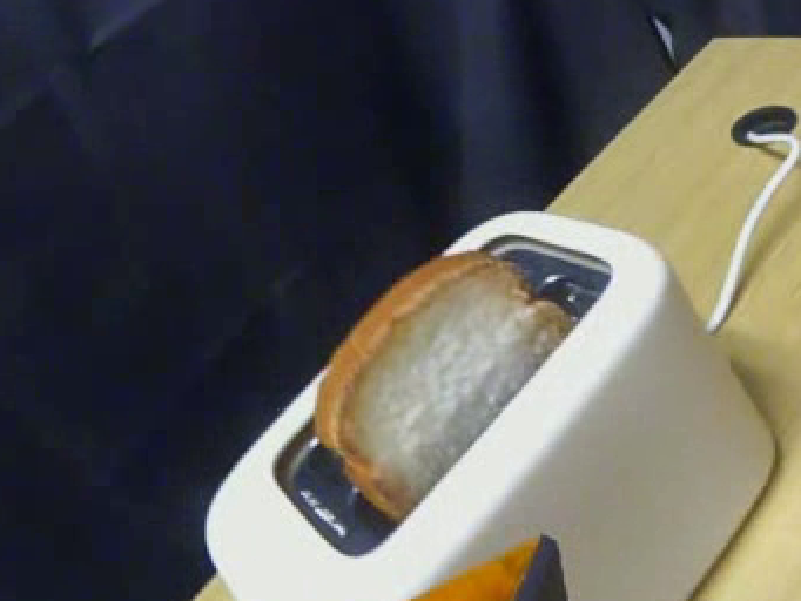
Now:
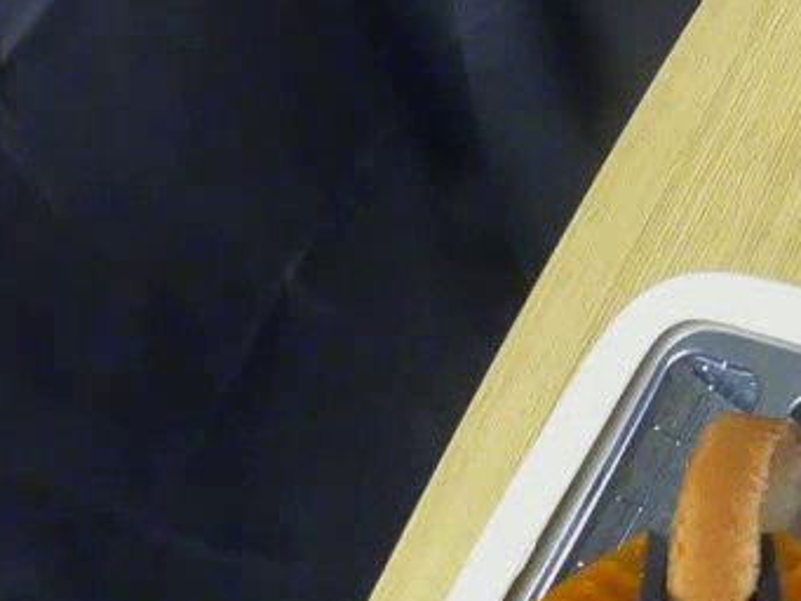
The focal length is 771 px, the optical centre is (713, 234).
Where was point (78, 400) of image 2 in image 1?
[67, 344]
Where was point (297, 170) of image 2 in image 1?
[300, 201]
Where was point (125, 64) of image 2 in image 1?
[183, 80]
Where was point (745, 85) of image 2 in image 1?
[656, 166]
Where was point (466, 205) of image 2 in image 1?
hidden
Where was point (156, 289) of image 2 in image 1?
[159, 270]
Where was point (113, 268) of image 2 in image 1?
[129, 243]
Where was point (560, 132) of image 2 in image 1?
hidden
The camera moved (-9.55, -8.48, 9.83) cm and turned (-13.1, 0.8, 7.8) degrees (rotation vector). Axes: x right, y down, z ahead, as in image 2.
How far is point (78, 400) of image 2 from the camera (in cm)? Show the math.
In image 1: (67, 344)
Lens distortion: too large to triangulate
Depth by eye ~ 50.4 cm
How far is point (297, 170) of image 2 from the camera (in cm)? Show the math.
In image 1: (300, 201)
Lens distortion: too large to triangulate
Depth by eye ~ 66.2 cm
